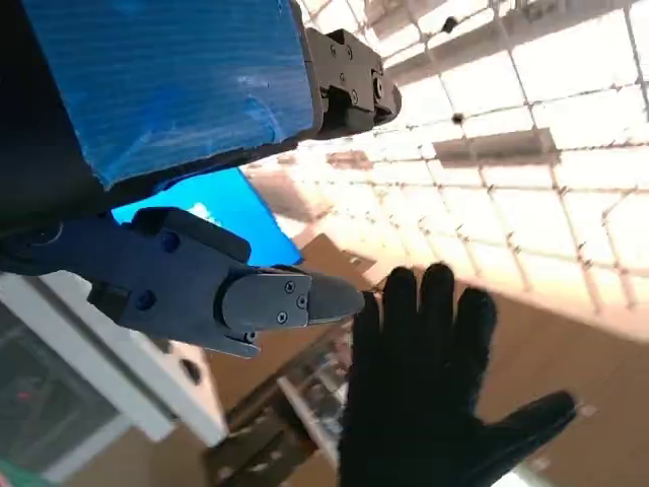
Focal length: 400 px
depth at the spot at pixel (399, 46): 2.95 m.
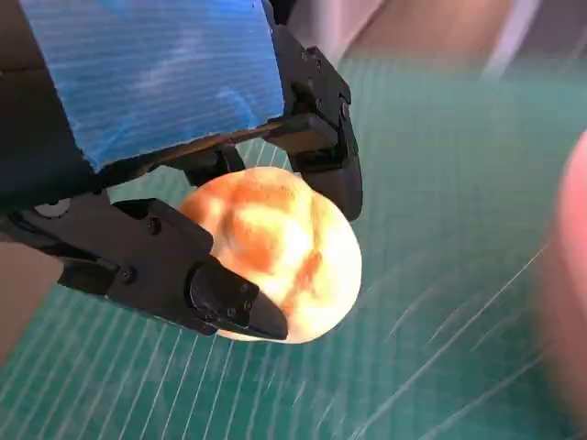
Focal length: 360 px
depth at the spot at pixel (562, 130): 0.30 m.
